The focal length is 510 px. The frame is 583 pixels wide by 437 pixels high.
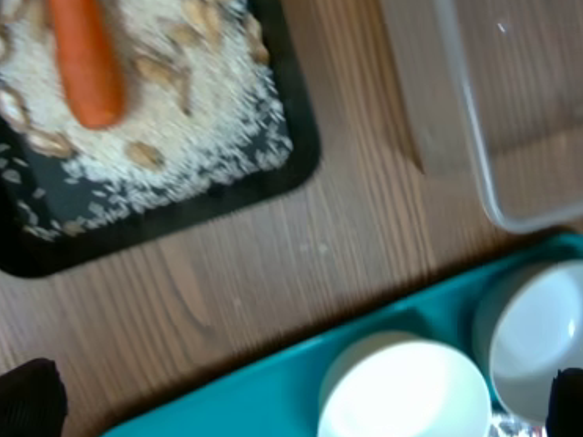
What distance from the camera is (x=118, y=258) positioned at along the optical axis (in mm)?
319

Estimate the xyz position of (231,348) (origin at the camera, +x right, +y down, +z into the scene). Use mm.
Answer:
(-40, 87, 348)

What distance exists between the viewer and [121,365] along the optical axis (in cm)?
33.5

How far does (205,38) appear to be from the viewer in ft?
0.952

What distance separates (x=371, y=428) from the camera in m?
0.375

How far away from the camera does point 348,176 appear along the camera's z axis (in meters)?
0.336

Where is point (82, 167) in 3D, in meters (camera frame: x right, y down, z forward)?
(-0.121, -0.030, 0.299)

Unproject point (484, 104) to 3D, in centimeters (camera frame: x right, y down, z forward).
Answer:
(13.2, -7.8, 34.3)

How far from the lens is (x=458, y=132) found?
253 mm

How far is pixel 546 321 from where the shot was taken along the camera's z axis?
383 mm

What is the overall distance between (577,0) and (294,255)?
0.261m

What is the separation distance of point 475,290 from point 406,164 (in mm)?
107

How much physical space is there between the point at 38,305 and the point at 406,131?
0.842 feet

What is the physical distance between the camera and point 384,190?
34.3 cm

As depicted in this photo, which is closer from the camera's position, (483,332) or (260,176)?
(260,176)

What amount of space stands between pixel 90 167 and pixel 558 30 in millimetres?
320

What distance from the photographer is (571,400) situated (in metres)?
0.088

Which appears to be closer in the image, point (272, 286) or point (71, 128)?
point (71, 128)

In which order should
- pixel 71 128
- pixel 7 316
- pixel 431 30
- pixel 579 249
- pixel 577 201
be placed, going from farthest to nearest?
pixel 579 249, pixel 7 316, pixel 71 128, pixel 577 201, pixel 431 30

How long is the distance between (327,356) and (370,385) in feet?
0.132

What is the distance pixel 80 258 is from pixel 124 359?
0.271 ft

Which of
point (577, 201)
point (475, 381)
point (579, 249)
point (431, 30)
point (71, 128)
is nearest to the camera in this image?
point (431, 30)

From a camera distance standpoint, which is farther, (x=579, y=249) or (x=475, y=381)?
(x=579, y=249)
